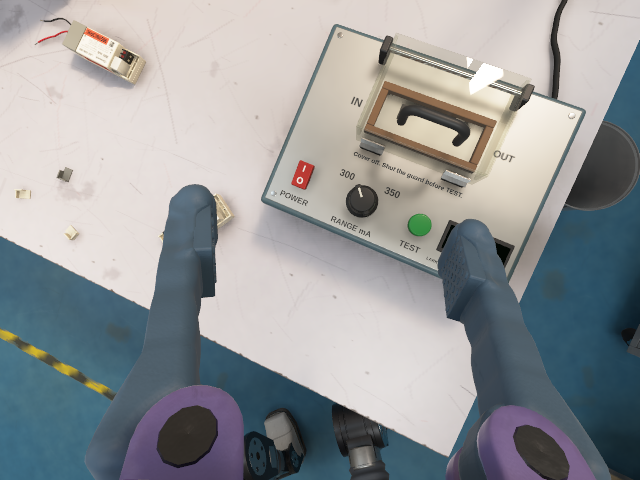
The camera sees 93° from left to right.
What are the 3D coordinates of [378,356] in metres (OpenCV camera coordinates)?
(0.071, 0.141, 0.366)

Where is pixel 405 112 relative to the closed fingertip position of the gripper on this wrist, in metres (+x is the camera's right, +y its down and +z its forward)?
(0.060, -0.095, 0.100)

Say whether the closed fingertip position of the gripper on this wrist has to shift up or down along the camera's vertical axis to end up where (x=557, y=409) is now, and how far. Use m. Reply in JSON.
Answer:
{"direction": "down", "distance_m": 0.043}

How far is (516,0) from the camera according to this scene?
0.35 metres

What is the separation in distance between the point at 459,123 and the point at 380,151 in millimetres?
82

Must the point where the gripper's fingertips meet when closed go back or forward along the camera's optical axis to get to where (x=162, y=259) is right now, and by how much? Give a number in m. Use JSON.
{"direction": "back", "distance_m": 0.047}

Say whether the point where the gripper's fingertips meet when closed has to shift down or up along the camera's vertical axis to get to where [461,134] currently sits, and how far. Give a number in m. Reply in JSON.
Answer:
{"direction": "up", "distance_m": 0.076}

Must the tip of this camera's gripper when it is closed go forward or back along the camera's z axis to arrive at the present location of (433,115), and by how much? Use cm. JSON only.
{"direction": "forward", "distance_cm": 9.1}

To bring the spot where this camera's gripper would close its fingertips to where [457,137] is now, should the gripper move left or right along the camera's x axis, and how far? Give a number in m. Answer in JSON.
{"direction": "right", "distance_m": 0.104}

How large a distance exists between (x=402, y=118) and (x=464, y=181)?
8.9 cm

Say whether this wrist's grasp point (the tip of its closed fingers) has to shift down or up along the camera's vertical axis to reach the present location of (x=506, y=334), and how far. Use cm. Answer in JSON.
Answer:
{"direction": "down", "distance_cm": 3.1}

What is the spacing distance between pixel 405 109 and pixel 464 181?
0.313 ft

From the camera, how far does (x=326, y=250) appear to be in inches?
14.74

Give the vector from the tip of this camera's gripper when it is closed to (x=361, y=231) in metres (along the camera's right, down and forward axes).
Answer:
(0.035, -0.004, 0.165)

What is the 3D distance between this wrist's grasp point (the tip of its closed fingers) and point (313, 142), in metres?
0.20

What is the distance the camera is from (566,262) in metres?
1.04

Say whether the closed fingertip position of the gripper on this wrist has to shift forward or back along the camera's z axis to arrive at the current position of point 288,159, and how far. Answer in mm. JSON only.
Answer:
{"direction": "forward", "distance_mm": 174}

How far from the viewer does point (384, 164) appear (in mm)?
298

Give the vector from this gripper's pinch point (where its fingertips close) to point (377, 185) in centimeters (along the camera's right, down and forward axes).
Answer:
(5.1, -4.9, 16.3)

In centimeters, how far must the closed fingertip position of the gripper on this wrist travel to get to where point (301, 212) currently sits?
17.5
